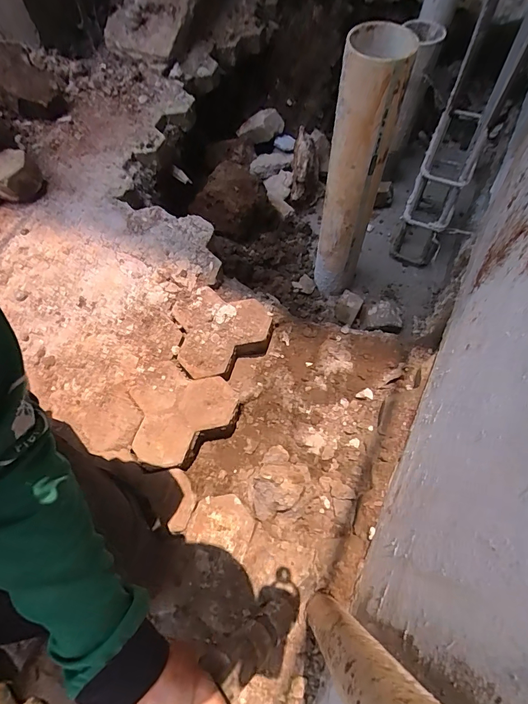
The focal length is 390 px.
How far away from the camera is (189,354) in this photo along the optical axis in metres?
0.72

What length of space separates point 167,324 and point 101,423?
0.22 metres

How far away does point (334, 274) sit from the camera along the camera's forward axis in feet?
3.46

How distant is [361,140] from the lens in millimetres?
708

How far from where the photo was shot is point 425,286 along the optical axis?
1121mm

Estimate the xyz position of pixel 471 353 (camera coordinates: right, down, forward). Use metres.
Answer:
(0.270, 0.002, 0.501)

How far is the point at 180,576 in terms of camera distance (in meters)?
0.57

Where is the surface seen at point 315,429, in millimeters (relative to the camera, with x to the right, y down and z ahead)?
(95, 143, 716)

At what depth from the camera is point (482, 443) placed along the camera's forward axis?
1.116 feet

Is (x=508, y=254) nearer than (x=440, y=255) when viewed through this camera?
Yes

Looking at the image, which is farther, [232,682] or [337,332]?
[337,332]

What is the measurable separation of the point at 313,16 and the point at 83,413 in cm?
126.3

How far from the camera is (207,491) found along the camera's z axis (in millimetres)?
665

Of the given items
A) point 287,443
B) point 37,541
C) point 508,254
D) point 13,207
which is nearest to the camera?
point 37,541

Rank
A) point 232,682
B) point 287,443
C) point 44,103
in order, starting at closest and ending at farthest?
point 232,682
point 287,443
point 44,103

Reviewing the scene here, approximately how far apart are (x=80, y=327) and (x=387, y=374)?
608 mm

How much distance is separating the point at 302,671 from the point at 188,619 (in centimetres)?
16.8

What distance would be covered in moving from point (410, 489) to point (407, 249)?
87.1 cm

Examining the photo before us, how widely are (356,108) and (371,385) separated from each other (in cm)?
50.3

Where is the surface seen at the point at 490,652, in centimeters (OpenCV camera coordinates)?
(12.0, 16.0, 20.5)

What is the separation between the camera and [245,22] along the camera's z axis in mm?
1171

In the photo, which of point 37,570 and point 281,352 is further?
point 281,352

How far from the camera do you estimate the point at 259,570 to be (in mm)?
573
